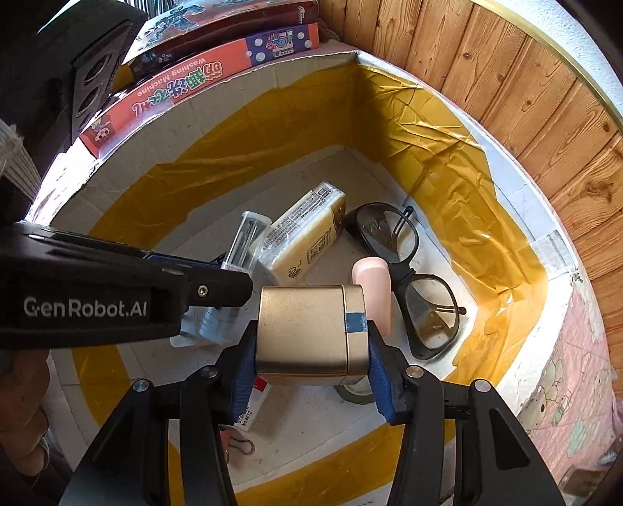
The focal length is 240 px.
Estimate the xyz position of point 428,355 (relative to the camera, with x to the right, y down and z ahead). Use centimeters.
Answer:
(9.2, 7.2, 16.1)

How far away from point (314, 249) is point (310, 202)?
0.03 meters

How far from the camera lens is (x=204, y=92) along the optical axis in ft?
0.35

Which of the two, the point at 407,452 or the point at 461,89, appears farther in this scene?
the point at 461,89

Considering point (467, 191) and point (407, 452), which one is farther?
point (467, 191)

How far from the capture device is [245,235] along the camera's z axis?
0.470ft

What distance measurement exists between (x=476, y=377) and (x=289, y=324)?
0.377ft

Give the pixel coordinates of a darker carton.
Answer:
(218, 15)

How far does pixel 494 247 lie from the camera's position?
13.7 centimetres

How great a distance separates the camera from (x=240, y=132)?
150mm

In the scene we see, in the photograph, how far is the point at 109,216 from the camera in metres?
0.12

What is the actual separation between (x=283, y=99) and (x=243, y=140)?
1.72 inches

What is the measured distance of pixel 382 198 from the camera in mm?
219

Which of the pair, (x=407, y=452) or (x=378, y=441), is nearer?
(x=407, y=452)

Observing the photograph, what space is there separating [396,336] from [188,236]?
203mm

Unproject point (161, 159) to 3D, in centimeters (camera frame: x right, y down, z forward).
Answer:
(-10.0, -6.9, 12.5)

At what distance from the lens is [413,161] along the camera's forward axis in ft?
0.55

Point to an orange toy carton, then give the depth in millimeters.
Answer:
[187,83], 270 millimeters

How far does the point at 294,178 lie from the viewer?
0.22 m
